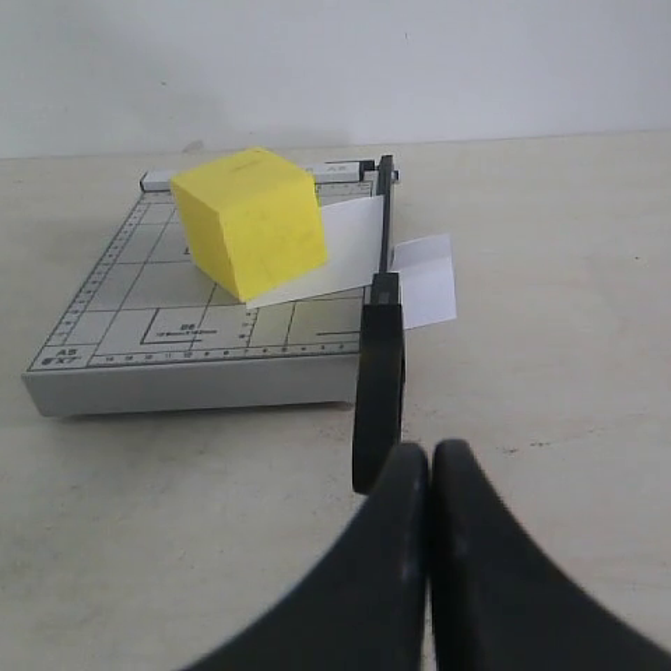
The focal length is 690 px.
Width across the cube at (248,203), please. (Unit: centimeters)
The estimated width of the cube at (248,203) is 8.2 cm.
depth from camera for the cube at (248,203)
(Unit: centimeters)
Relative to the camera, the cube at (248,203) sits at a depth of 37.5 cm.
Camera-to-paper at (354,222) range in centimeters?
The distance from the camera to the paper at (354,222) is 47.0 cm.
